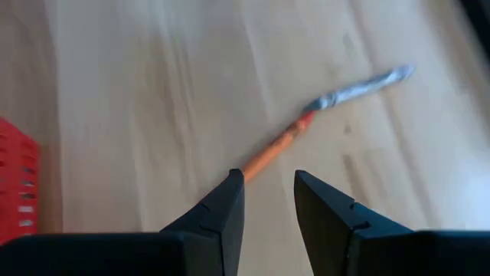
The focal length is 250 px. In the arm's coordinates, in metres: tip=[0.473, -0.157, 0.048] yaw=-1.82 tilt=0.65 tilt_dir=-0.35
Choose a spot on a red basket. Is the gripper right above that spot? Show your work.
Red basket: at (19, 152)
Going straight down, the gripper lands at: (260, 190)
Error right in the image ≈ -0.132 m
Error up in the image ≈ 0.017 m
Image right, in the arm's axes = (cos(yaw), sin(yaw)) = (cos(-1.82), sin(-1.82)) = (-0.247, -0.969)
Image up, in the arm's axes = (-sin(yaw), cos(yaw)) = (0.969, -0.247)
Move = error right × image right + error up × image up = -0.132 × (-0.247, -0.969) + 0.017 × (0.969, -0.247) = (0.049, 0.124) m
New position = tip + move = (0.473, -0.157) + (0.049, 0.124) = (0.522, -0.033) m
Distance to move = √(0.049² + 0.124²) = 0.133 m
Lined up (within 0.02 m)? 0.133 ≥ 0.02, so no
